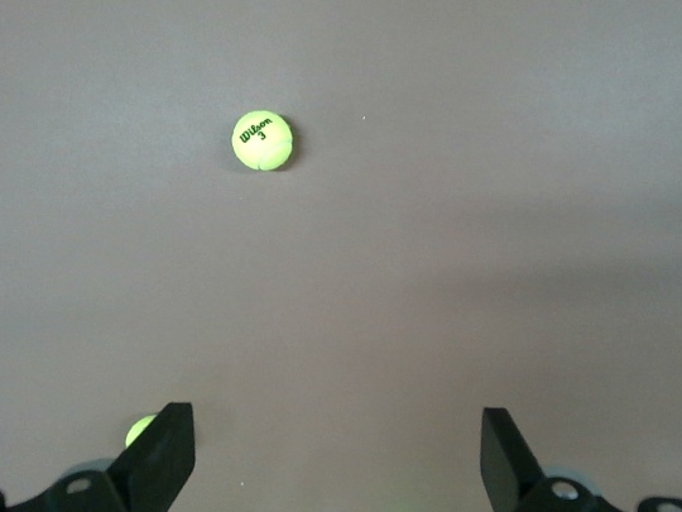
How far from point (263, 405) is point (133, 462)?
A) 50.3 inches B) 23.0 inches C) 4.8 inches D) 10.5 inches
B
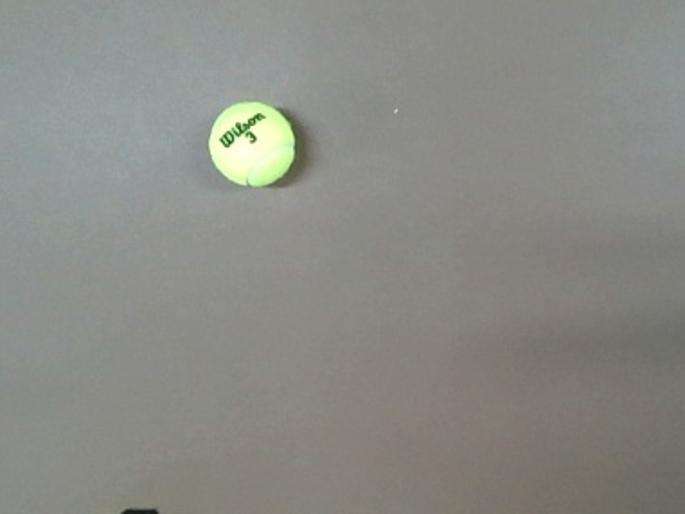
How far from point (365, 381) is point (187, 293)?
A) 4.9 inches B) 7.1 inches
B
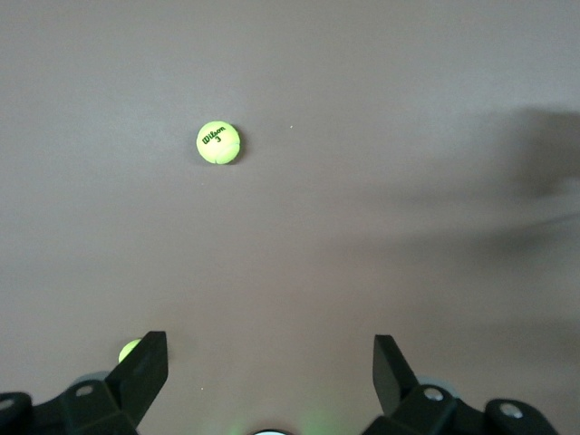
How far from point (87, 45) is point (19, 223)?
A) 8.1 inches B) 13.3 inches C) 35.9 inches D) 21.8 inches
B
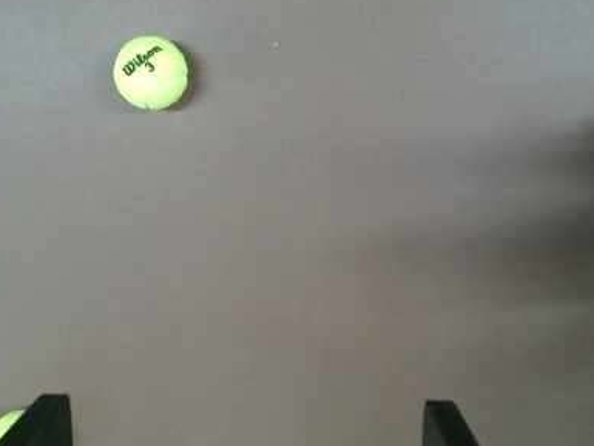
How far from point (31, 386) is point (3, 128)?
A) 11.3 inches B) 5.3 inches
A
